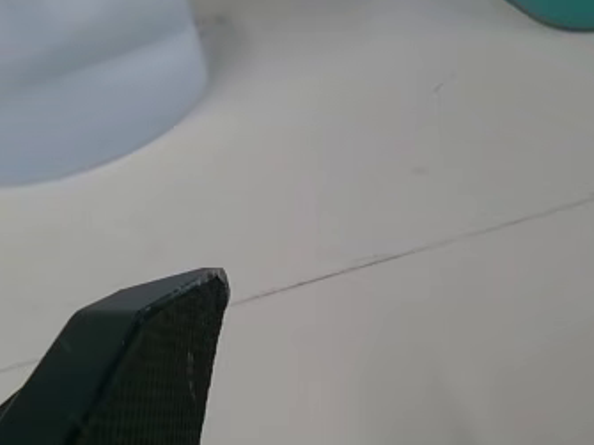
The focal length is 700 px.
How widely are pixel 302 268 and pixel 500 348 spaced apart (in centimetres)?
8.4

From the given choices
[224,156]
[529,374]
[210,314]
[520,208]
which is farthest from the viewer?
[224,156]

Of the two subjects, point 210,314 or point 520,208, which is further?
point 520,208

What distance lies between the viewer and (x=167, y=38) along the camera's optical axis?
0.372 metres

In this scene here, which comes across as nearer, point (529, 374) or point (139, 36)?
point (529, 374)

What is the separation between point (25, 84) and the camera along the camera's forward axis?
0.349 m

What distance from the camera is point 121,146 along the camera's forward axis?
1.212 feet

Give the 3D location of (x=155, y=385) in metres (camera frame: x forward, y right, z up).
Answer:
(0.078, -0.015, -0.017)

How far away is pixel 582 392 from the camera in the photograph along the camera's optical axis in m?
0.197

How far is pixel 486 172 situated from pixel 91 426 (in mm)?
251

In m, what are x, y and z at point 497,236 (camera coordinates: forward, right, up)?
(0.260, 0.076, -0.005)

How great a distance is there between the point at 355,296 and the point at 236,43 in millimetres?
242

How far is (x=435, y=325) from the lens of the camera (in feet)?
0.762

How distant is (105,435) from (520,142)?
0.269 m

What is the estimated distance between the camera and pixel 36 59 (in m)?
0.346

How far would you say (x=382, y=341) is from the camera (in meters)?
0.232

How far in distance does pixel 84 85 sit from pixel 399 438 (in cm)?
23.8

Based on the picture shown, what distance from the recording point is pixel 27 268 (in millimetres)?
311

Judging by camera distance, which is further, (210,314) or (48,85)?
(48,85)

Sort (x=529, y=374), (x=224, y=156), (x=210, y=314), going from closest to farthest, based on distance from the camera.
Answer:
(x=210, y=314), (x=529, y=374), (x=224, y=156)

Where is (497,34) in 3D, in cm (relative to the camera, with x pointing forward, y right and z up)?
(38.6, 11.2, 10.5)

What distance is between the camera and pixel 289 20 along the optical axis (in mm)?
455

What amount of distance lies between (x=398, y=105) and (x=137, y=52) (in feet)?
0.427
